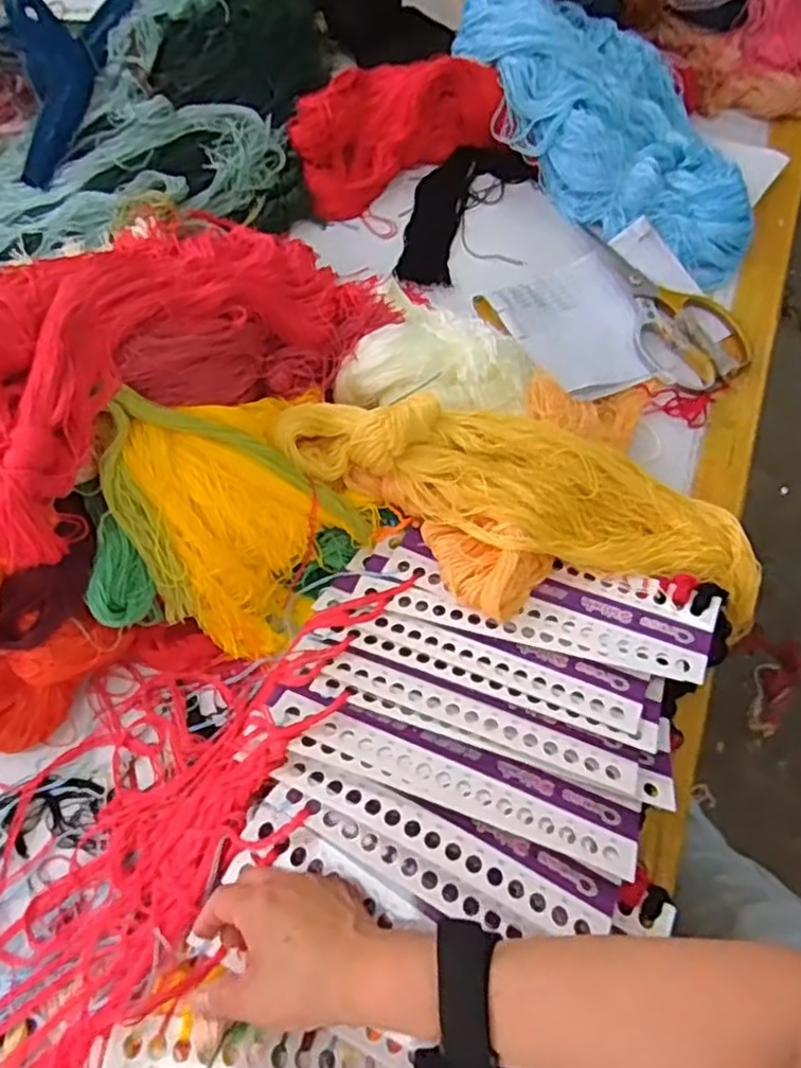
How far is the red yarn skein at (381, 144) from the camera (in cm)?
74.2
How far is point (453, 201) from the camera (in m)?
0.711
